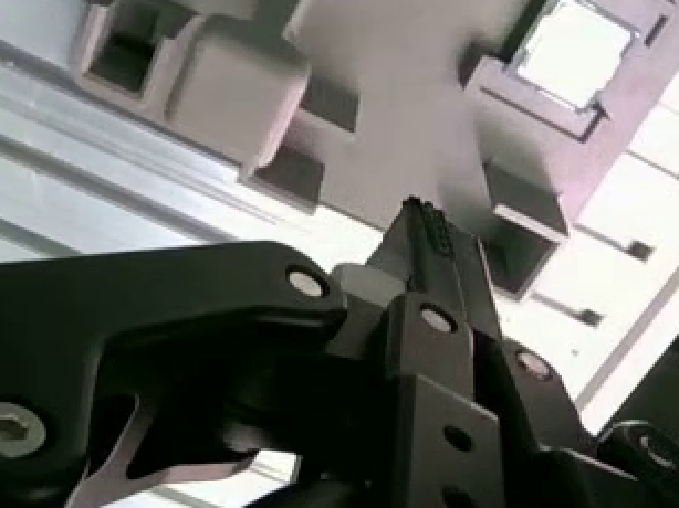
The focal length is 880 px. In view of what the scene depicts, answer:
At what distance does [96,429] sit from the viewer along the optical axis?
0.326ft

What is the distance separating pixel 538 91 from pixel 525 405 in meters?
0.247

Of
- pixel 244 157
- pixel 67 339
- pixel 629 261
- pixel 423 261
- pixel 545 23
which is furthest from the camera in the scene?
pixel 629 261

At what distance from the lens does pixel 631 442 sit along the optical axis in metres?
0.122

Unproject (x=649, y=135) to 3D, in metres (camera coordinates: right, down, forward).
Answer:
(0.130, -0.049, 0.368)

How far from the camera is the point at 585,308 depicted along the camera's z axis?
411mm

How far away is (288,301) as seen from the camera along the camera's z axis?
0.113 meters

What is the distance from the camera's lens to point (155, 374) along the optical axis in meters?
0.101

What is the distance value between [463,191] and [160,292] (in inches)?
11.28

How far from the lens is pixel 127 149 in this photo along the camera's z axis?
38.5 centimetres

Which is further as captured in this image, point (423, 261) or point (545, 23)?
point (545, 23)

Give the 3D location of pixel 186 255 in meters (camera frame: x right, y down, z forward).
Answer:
(-0.019, 0.000, 0.112)

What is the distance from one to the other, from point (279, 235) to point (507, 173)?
10.6 centimetres

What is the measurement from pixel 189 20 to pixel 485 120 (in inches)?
4.85

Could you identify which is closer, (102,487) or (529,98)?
(102,487)

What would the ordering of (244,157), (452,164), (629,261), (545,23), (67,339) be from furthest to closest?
(629,261), (452,164), (545,23), (244,157), (67,339)

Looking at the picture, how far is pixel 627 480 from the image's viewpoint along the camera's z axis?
102 mm

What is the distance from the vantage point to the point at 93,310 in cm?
9.4

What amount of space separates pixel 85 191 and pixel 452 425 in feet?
1.071

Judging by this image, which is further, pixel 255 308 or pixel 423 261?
pixel 423 261

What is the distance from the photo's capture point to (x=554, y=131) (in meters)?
0.351

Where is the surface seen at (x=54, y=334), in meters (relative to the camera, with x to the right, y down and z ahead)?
(-0.029, 0.008, 0.088)
